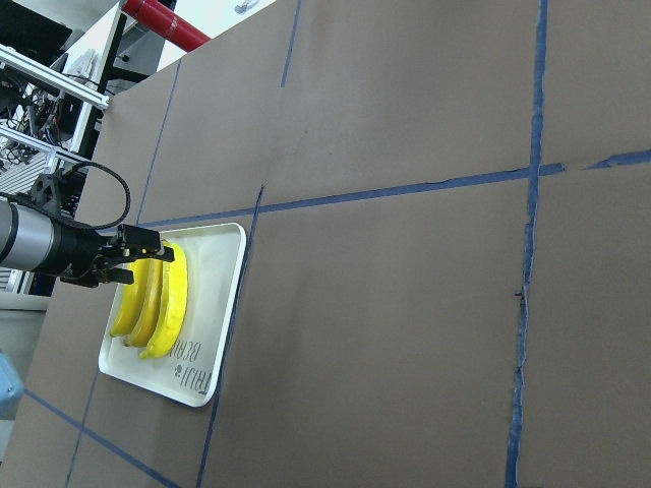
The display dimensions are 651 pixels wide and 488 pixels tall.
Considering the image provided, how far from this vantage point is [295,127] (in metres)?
0.69

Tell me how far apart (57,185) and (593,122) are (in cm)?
63.9

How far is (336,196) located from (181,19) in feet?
2.71

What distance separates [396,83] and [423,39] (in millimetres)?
60

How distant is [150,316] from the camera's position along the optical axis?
2.497 ft

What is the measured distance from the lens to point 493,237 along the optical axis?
0.43 m

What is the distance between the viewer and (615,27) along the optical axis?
1.328 feet

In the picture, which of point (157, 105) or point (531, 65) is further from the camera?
point (157, 105)

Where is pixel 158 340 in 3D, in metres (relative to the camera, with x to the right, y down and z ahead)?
(-0.261, 0.151, 0.728)

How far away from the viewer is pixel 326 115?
25.37 inches

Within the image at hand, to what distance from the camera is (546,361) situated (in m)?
0.37

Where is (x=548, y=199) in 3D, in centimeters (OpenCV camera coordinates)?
(19.0, -3.7, 40.3)

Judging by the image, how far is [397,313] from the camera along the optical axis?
475 millimetres

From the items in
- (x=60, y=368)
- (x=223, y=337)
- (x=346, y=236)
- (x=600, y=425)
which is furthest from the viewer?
(x=60, y=368)

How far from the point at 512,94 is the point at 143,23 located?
95.9cm

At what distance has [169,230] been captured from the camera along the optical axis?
0.87 m

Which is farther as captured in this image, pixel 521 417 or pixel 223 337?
pixel 223 337

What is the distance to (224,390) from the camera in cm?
62.6

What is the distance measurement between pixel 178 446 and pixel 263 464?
0.18m

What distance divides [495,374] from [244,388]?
13.04 inches

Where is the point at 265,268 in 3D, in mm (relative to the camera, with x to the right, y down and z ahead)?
(-83, 36, 641)

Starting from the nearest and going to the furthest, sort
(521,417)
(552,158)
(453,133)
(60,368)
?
(521,417)
(552,158)
(453,133)
(60,368)

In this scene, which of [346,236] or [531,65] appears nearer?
[531,65]
